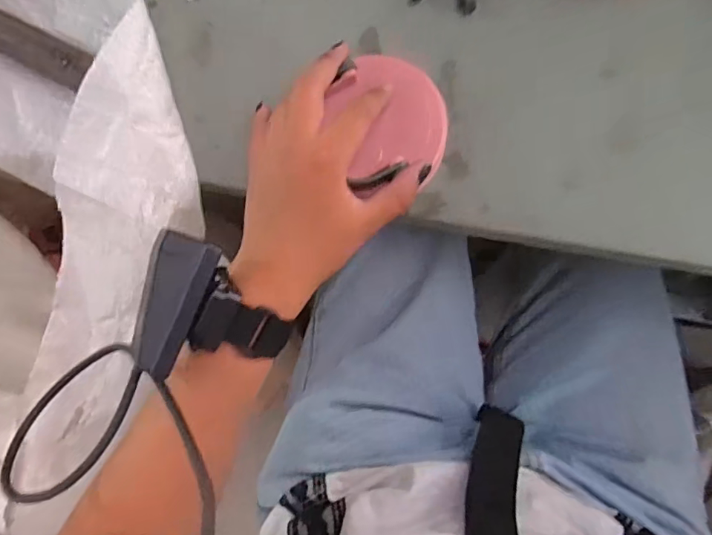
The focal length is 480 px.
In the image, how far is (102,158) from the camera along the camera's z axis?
0.30 metres

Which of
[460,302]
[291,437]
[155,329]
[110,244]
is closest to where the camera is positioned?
[155,329]

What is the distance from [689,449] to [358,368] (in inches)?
11.21

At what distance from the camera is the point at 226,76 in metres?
0.33

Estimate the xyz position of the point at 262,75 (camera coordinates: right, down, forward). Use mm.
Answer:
(-66, -136, 329)

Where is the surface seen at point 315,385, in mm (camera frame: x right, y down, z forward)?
(-33, 92, 390)

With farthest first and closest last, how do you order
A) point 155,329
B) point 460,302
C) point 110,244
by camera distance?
point 460,302 → point 110,244 → point 155,329

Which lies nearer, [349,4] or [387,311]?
[349,4]

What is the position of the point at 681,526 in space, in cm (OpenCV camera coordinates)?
(23.6, 18.7, 38.2)

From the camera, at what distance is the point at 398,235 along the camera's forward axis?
1.338ft

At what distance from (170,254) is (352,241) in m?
0.10

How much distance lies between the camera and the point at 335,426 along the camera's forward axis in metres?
0.38

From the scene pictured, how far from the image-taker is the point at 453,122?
32.6 centimetres

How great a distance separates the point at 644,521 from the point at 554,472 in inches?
2.75

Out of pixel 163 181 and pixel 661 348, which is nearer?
pixel 163 181

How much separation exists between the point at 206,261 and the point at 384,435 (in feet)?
0.72

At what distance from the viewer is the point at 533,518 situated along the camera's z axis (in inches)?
12.53

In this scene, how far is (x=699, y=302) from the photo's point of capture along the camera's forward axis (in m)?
0.78

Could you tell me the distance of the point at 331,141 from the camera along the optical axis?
0.27 metres

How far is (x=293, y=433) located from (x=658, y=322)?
13.40 inches

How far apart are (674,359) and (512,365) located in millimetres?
138

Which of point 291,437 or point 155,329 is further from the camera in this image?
point 291,437

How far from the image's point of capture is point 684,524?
38.5 centimetres
